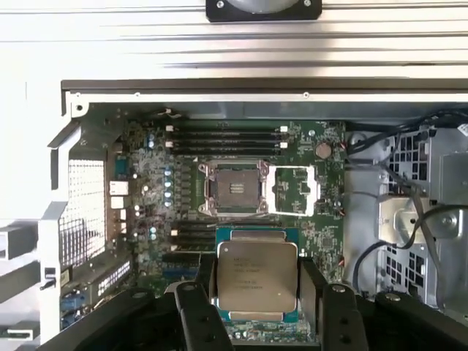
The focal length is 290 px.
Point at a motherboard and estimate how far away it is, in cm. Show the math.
Location: (202, 175)
Edges: (131, 202), (342, 202)
Size in pixels = 342 - 131 = 211 px
Physical size ~ 28.5 cm
Distance from the camera = focal length * physical size / size in pixels = 290 * 28.5 / 211 = 39.2 cm
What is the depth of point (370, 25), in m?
0.393
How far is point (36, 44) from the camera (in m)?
0.411
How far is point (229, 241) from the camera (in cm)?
15.8
